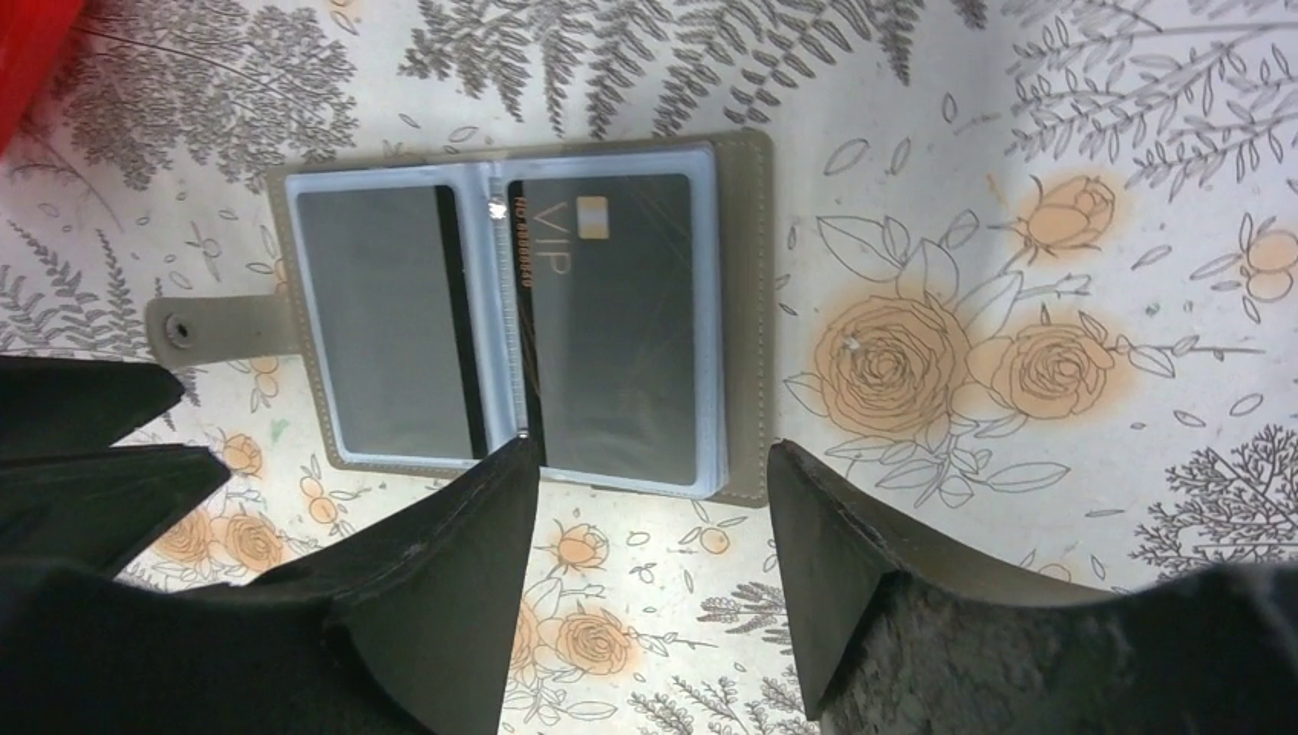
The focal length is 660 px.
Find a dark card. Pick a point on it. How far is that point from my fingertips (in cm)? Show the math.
Where the fingertips would meet: at (651, 456), depth ≈ 14.9 cm
Dark card: at (602, 230), depth ≈ 17.6 cm
Ahead = object depth - fingertip depth = 17.6 - 14.9 = 2.7 cm
Right of the fingertips ≈ -1.3 cm
Down from the fingertips ≈ -5.7 cm
Total distance = √(ahead² + right² + down²) = √(2.7² + (-1.3)² + (-5.7)²) = 6.4 cm
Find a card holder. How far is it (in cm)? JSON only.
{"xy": [516, 287], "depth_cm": 19.0}
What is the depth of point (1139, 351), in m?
0.165
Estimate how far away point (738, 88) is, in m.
0.172
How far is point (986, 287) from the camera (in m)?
0.170
